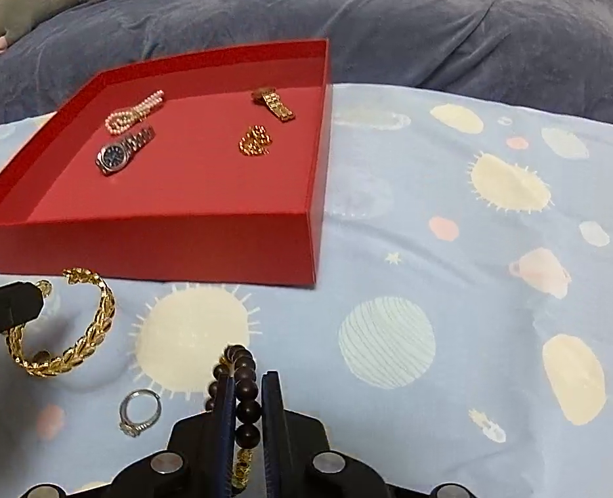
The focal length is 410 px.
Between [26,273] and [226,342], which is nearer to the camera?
[226,342]

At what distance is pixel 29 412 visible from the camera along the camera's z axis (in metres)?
0.161

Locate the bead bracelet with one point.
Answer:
[241,386]

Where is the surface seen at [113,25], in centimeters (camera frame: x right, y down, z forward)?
(-42.1, -53.2, 75.6)

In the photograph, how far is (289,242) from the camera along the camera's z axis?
0.182m

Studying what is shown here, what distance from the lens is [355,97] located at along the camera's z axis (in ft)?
1.142

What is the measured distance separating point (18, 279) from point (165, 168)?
0.139 metres

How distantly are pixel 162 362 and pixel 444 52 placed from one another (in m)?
0.735

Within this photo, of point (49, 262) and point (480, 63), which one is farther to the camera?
point (480, 63)

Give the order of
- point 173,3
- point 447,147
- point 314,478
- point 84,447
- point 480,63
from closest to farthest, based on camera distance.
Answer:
point 314,478
point 84,447
point 447,147
point 480,63
point 173,3

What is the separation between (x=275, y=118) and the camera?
0.329 metres

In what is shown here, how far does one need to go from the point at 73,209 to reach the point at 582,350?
13.70 inches

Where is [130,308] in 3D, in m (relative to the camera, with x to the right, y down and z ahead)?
(-0.096, 0.032, 0.207)

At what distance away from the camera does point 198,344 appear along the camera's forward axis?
0.189 meters

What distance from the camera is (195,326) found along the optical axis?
196 millimetres

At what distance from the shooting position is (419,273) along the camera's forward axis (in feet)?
0.691

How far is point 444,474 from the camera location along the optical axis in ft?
0.457

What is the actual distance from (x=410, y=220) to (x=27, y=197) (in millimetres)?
289
